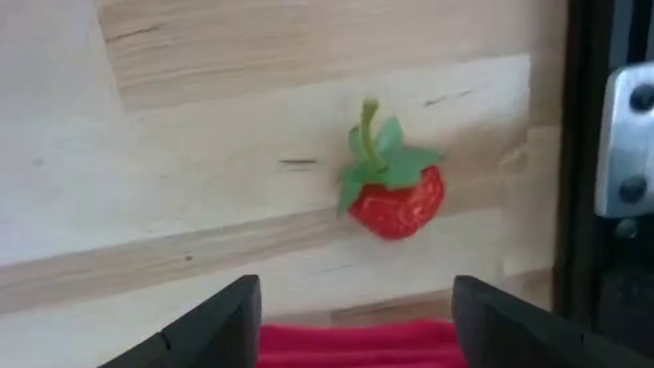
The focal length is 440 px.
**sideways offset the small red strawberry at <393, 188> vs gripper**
right by 0.9 cm

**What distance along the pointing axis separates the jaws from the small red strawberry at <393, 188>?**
about 3.2 cm

